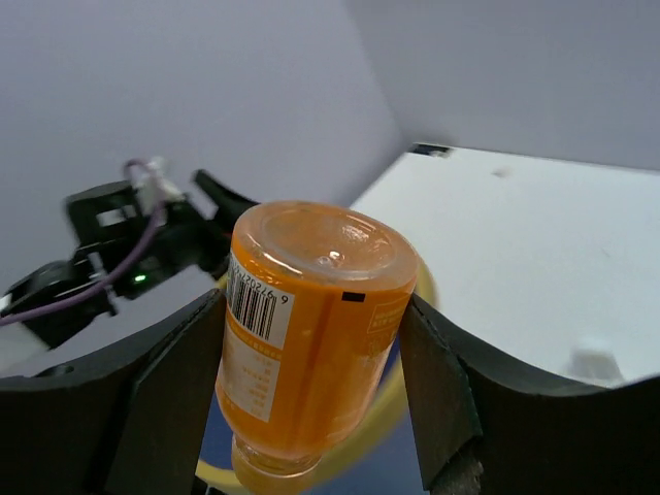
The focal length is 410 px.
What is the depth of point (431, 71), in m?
0.777
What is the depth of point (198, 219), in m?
0.476
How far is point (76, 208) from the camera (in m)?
0.383
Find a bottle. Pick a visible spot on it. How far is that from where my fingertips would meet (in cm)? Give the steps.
Where the fingertips would meet: at (313, 298), depth ≈ 14.9 cm
Bottle: at (322, 277), depth ≈ 10.5 cm
Ahead = object depth - fingertip depth = 10.5 - 14.9 = -4.4 cm
Right of the fingertips ≈ 0.4 cm
Down from the fingertips ≈ -1.0 cm
Straight-line distance = sqrt(ahead^2 + right^2 + down^2) = sqrt((-4.4)^2 + 0.4^2 + (-1.0)^2) = 4.5 cm
